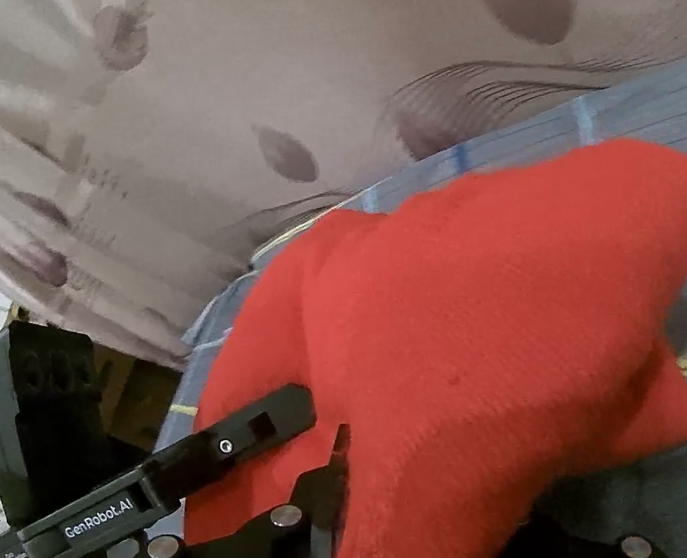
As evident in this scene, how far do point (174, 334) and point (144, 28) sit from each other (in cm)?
66.7

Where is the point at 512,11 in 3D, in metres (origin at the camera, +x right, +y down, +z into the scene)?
(0.097, -0.173, 0.201)

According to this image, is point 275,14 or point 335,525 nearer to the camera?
point 335,525

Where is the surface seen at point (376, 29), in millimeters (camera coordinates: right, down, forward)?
(17, -177, 249)

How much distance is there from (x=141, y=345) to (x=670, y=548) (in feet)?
3.786

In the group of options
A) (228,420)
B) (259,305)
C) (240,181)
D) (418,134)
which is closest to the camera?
(228,420)

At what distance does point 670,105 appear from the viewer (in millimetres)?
166

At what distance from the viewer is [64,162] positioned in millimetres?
441

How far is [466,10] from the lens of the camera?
21.3 centimetres

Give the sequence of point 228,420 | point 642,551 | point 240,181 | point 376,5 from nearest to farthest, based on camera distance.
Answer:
point 642,551
point 228,420
point 376,5
point 240,181

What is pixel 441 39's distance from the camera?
0.787ft

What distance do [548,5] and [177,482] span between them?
30.4 cm

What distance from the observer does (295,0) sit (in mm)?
242

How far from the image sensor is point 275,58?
0.301 m

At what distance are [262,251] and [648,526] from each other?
491mm

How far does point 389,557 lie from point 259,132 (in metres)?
0.398

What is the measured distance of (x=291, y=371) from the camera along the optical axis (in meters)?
0.147

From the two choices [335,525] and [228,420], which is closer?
[335,525]

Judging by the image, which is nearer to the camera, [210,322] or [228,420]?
[228,420]

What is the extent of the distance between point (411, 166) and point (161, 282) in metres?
0.549

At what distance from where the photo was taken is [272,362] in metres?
0.153

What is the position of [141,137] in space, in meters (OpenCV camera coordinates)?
(-0.234, -0.167, 0.411)

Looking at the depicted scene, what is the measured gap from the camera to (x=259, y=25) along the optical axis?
10.71 inches
